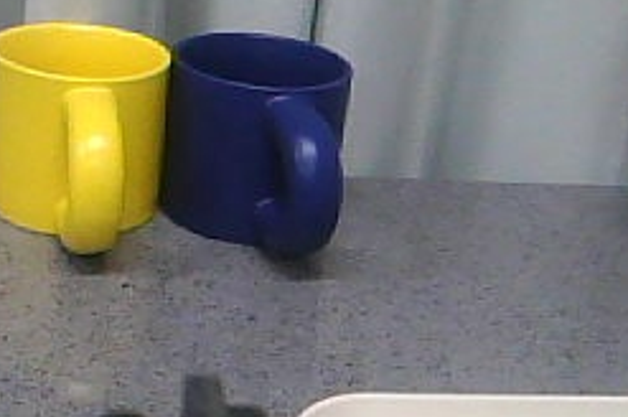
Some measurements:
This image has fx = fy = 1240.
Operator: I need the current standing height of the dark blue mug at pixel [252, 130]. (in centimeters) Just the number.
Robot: 8.0
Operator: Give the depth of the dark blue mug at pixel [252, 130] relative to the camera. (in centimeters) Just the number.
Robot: 57.8
